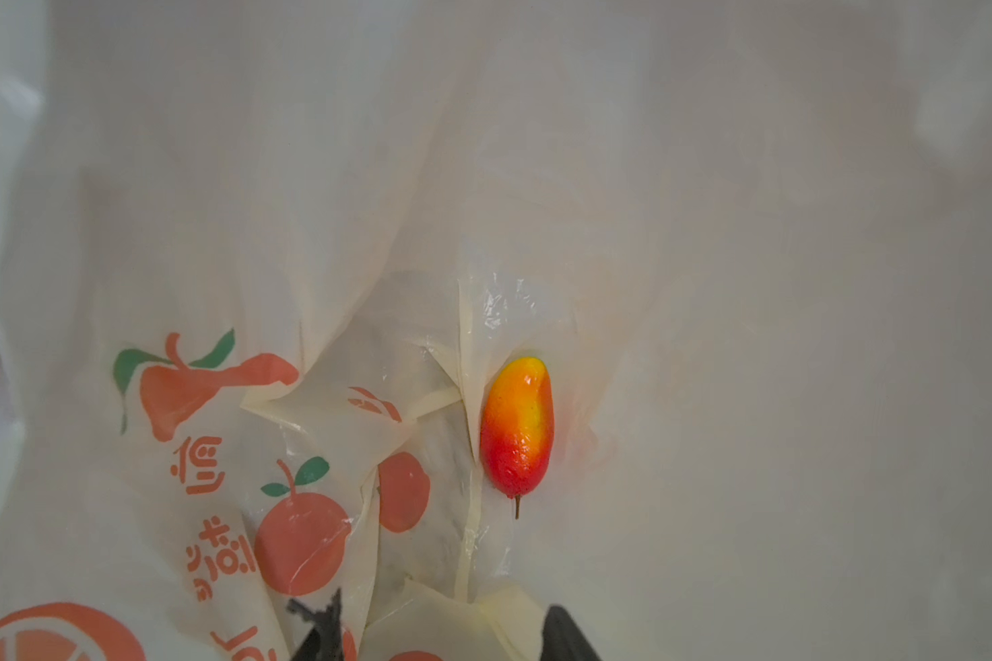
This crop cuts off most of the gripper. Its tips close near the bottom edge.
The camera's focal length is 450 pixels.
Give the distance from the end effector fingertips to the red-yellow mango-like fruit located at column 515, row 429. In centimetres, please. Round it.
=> 19
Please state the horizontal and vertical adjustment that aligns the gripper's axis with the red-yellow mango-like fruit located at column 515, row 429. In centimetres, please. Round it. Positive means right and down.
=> (4, 6)
